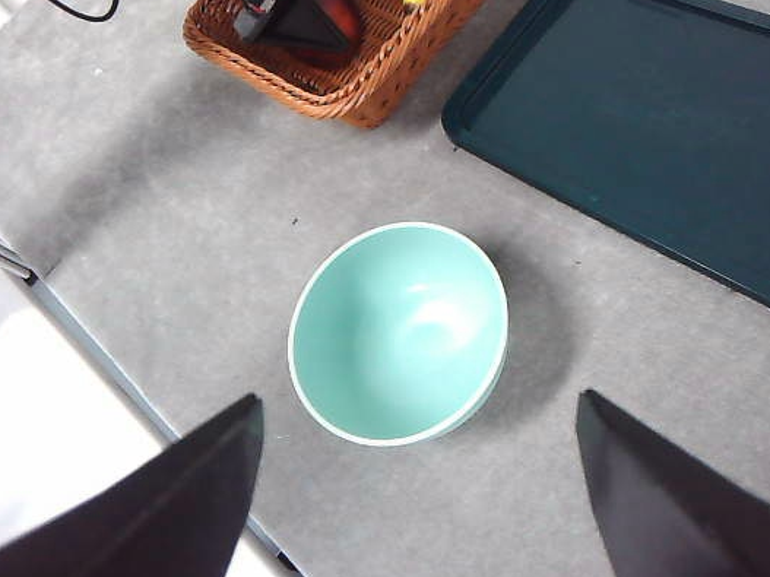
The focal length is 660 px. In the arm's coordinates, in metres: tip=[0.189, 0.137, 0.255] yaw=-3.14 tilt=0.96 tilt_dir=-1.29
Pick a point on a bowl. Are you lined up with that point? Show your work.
Bowl: pixel (399, 333)
Where the gripper would land, going straight down: (592, 555)
Gap right in the image ≈ -0.094 m
Gap up in the image ≈ 0.120 m
Image right, in the arm's axes = (cos(yaw), sin(yaw)) = (cos(-3.14), sin(-3.14)) = (-1.000, -0.002)
Image up, in the arm's axes = (-sin(yaw), cos(yaw)) = (0.002, -1.000)
Move = gap right × image right + gap up × image up = -0.094 × (-1.000, -0.002) + 0.120 × (0.002, -1.000) = (0.094, -0.120) m
New position = tip + move = (0.189, 0.137) + (0.094, -0.120) = (0.283, 0.017) m
Length of the move = √(0.094² + (-0.120)²) = 0.152 m
Lined up (within 0.02 m)? 0.152 ≥ 0.02, so no
